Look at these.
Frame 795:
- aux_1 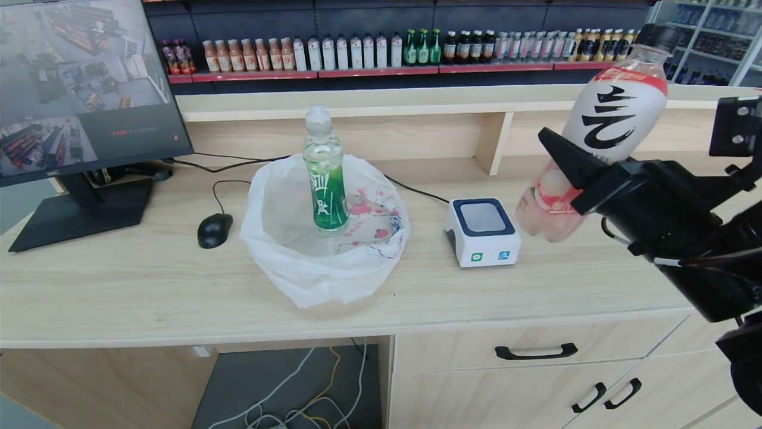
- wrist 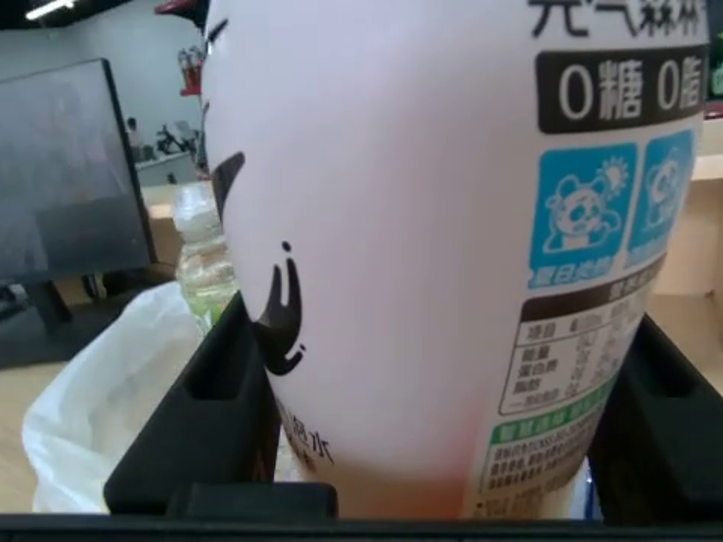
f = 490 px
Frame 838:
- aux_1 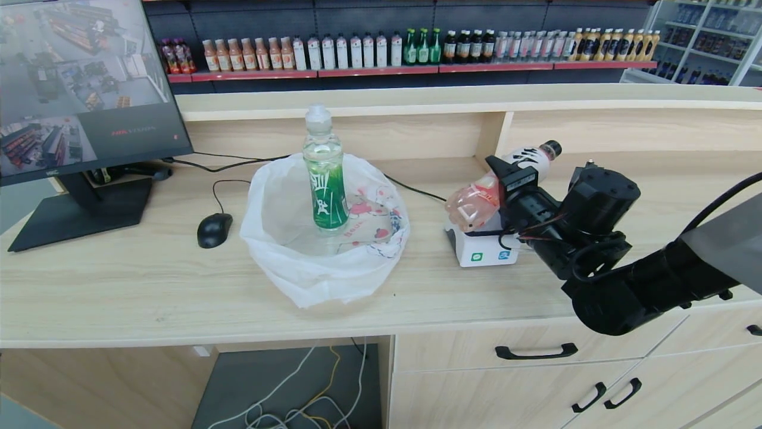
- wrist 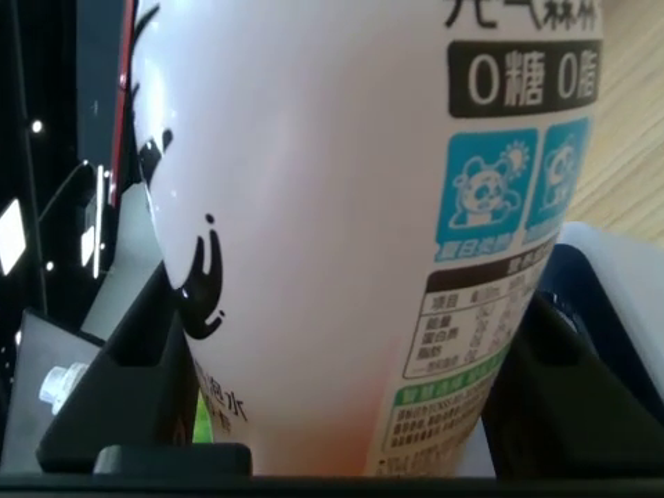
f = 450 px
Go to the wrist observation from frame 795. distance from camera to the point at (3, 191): 29 in
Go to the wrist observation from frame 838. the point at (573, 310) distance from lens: 5 in
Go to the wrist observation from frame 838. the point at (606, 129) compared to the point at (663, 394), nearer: the point at (663, 394)
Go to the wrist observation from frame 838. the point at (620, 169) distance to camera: 8 in
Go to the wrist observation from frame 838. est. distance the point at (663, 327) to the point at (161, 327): 4 in
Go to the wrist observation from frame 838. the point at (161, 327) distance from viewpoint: 3 in
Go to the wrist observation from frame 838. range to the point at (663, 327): 4 in
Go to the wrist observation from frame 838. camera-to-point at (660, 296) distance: 4 in
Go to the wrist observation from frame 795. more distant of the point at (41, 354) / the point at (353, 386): the point at (41, 354)
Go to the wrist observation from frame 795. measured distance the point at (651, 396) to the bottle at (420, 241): 2 in
